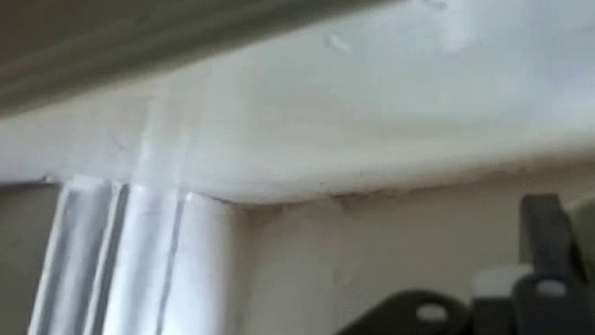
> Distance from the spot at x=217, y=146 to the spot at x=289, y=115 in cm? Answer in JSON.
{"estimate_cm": 3.1}
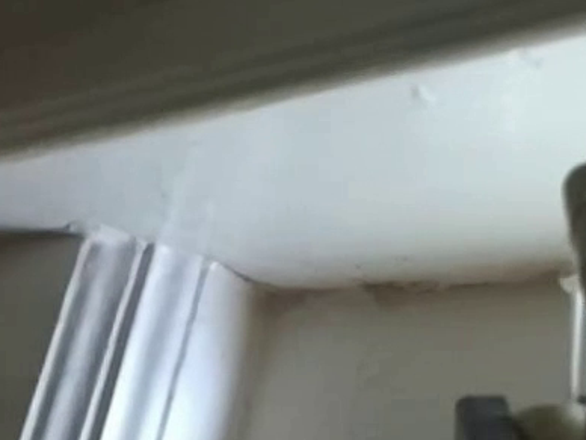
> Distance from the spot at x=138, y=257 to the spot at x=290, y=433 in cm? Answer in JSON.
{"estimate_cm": 6.2}
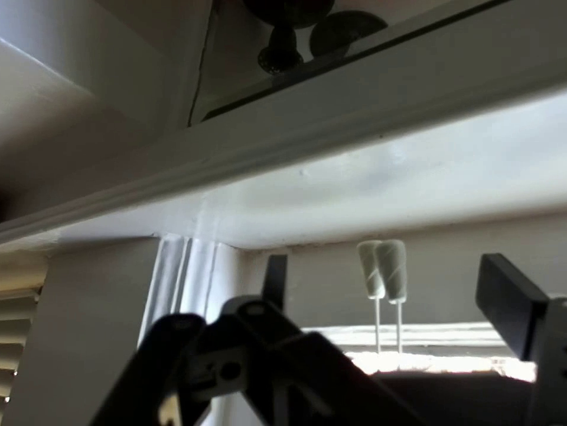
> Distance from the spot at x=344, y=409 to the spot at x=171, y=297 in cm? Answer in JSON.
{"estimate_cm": 18.9}
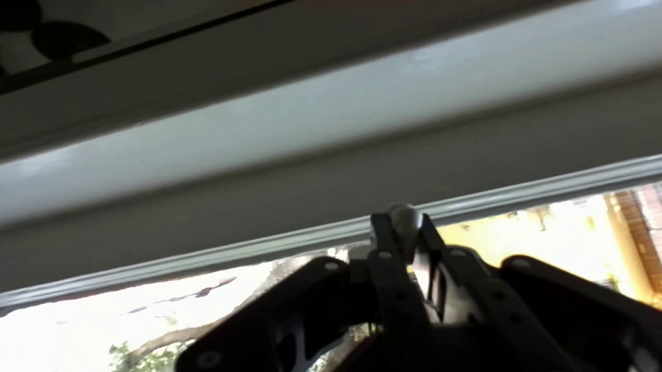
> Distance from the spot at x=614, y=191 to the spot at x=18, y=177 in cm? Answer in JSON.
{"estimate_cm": 34.8}
